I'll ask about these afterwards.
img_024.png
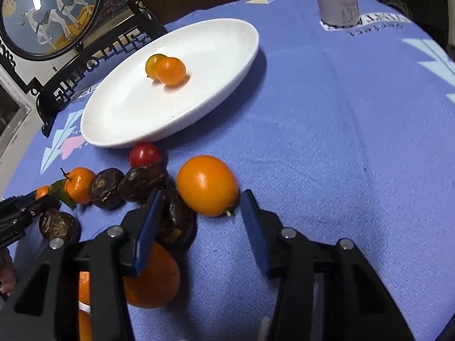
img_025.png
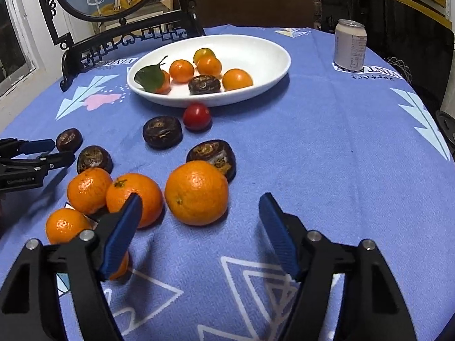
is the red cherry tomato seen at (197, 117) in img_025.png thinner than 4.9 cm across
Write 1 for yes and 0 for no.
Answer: 1
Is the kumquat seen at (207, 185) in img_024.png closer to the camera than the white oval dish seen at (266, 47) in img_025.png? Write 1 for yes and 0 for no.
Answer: 1
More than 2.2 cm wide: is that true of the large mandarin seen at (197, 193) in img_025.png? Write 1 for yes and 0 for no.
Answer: 1
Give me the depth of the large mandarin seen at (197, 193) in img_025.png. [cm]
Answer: 12.7 cm
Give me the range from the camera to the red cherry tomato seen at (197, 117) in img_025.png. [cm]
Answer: 21.0 cm
